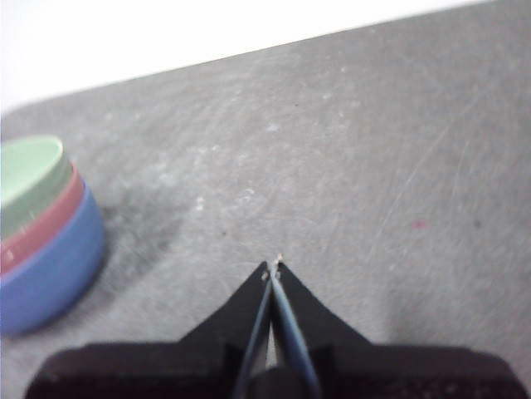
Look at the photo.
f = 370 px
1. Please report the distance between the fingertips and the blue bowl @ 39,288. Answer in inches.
My estimate: 8.5 in.
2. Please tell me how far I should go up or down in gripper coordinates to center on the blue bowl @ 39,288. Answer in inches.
Shift 3.3 in down.
